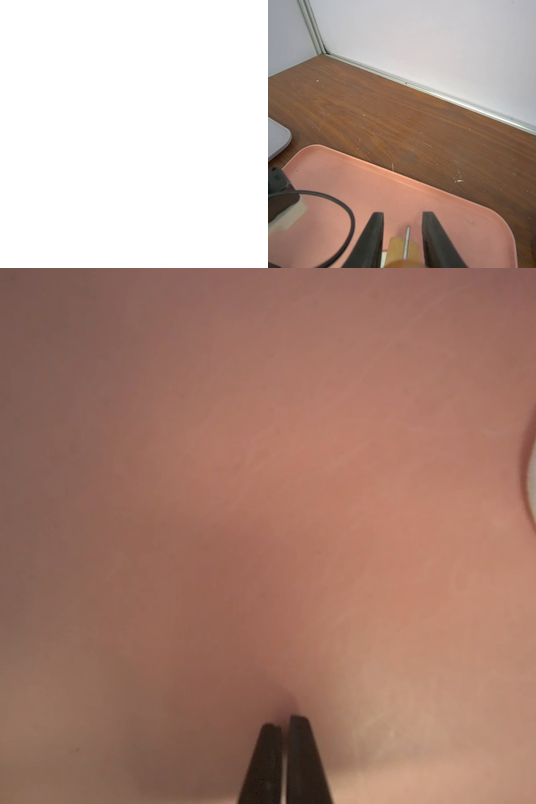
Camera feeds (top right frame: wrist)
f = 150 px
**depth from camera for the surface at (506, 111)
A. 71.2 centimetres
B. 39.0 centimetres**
B

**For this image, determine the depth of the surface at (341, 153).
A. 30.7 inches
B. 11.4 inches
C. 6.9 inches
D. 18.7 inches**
B

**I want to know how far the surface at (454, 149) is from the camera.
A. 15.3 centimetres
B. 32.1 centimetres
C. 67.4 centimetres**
B

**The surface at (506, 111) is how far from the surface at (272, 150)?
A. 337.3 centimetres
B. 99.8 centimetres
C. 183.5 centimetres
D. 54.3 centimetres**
D

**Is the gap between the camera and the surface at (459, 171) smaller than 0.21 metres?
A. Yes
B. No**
B

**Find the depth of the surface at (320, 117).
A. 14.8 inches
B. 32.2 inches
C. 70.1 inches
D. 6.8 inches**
A

